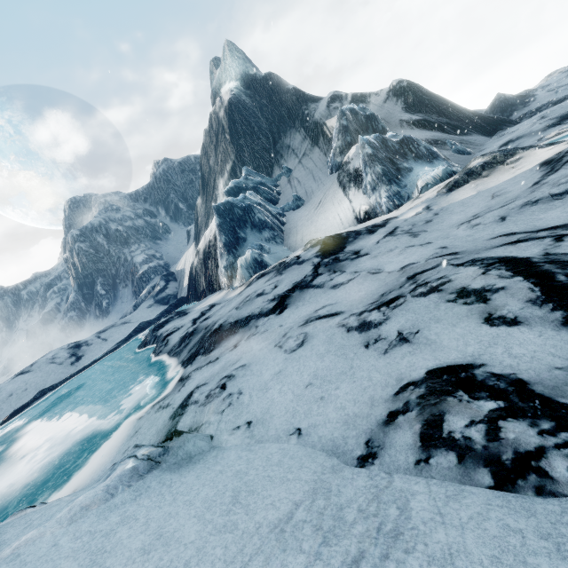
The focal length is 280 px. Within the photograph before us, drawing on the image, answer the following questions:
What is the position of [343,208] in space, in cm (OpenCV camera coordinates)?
(495, -627, 2348)

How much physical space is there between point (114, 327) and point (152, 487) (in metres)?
38.6

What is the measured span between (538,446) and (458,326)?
2445 millimetres

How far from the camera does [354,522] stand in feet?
7.85

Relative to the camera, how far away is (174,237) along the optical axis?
64875mm

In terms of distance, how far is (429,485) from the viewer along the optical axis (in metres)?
2.51

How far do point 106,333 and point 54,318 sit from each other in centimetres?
3739

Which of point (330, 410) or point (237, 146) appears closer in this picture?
point (330, 410)

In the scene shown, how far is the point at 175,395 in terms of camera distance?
8828 millimetres

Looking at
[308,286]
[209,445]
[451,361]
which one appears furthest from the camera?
[308,286]

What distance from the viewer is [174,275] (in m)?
47.1

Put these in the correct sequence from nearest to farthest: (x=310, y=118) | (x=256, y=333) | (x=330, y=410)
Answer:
(x=330, y=410) → (x=256, y=333) → (x=310, y=118)

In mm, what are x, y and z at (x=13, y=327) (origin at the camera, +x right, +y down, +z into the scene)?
(-68869, 11196, 72375)

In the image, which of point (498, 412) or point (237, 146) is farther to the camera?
point (237, 146)

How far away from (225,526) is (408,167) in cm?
2331

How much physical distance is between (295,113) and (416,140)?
81.9 feet

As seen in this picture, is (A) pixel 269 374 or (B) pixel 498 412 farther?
(A) pixel 269 374

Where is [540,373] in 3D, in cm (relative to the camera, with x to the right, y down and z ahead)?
(274, 95, 303)

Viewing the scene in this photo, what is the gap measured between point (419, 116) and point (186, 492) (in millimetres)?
35680

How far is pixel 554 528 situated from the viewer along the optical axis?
5.79ft

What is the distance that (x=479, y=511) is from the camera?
2.08 metres

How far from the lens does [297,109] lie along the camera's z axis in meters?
40.8

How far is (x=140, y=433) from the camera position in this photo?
26.0ft
